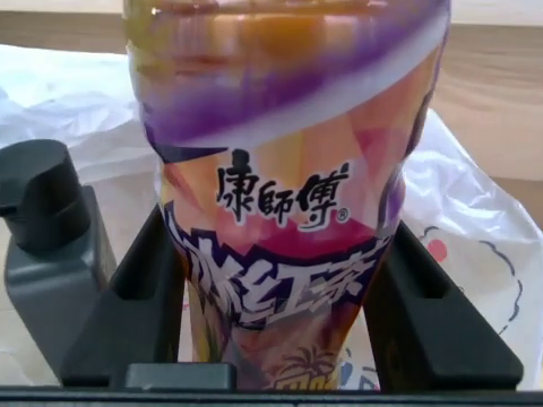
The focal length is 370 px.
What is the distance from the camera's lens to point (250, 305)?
3.25 inches

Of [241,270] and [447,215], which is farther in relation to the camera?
[447,215]

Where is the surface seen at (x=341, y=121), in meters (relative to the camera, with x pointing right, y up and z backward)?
(0.011, 0.013, -0.060)

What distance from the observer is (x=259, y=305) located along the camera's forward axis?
83mm

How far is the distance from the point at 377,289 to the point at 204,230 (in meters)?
0.049

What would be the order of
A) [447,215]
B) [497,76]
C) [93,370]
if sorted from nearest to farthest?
[93,370]
[447,215]
[497,76]

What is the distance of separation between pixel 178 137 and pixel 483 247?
151mm

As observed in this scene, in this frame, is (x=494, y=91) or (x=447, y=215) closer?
(x=447, y=215)

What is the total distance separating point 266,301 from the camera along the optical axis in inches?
3.22

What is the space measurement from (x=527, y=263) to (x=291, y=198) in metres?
0.135

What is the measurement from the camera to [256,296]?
81 millimetres

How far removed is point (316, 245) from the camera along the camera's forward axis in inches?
2.89

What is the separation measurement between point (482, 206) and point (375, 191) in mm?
121

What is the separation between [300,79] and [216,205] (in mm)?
27

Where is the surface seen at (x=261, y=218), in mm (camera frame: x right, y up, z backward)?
(-2, -3, -69)

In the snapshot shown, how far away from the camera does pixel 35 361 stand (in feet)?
0.638

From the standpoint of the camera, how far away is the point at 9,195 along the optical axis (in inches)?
4.46

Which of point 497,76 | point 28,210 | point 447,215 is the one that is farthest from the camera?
point 497,76

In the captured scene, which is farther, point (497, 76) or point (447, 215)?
point (497, 76)

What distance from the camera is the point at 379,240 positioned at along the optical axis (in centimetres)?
8.1

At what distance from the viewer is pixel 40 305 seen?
135 mm

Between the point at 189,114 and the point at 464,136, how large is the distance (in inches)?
14.32

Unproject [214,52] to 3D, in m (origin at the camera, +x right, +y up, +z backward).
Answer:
(-0.008, 0.022, -0.053)
